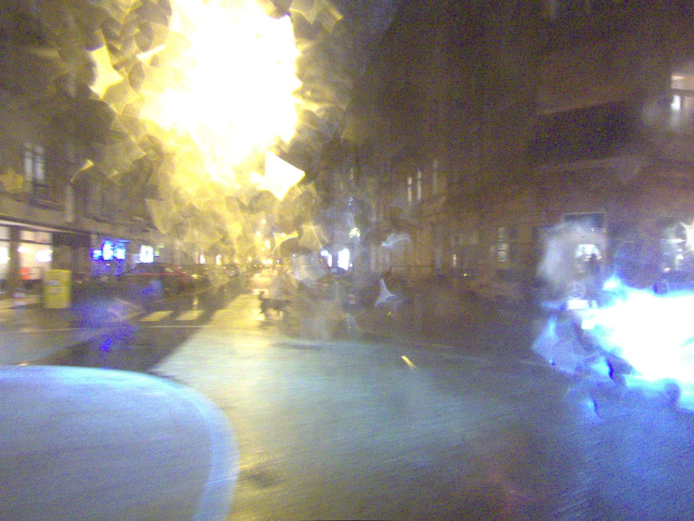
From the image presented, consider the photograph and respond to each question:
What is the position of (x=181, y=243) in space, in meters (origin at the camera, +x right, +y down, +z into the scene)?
(-20.77, -2.07, 54.12)

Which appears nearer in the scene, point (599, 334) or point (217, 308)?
point (599, 334)

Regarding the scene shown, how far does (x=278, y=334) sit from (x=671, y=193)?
41.7 ft

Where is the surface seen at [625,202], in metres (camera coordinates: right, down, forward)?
(8.52, -1.69, 12.98)

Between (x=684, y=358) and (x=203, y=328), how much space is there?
8.89 meters

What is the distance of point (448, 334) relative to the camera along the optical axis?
30.4ft

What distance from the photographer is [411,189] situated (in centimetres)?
2736

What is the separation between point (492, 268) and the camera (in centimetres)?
1718

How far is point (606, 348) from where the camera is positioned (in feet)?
21.2

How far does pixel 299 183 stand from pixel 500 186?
29450 mm

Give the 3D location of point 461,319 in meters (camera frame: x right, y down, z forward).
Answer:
(2.97, 1.47, 10.99)

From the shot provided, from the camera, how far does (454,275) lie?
2092cm

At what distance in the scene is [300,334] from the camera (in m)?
9.17

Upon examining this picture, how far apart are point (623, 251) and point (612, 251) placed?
30cm

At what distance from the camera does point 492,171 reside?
675 inches

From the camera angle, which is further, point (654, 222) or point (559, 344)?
point (654, 222)

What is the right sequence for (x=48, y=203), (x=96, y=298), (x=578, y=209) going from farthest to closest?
1. (x=48, y=203)
2. (x=96, y=298)
3. (x=578, y=209)

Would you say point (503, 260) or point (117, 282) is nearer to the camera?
point (117, 282)

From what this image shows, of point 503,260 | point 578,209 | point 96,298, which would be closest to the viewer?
point 578,209

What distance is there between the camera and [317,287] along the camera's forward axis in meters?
18.6

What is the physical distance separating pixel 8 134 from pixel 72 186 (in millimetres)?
6577

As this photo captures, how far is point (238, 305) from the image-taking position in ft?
51.3

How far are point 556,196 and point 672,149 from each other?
341 cm
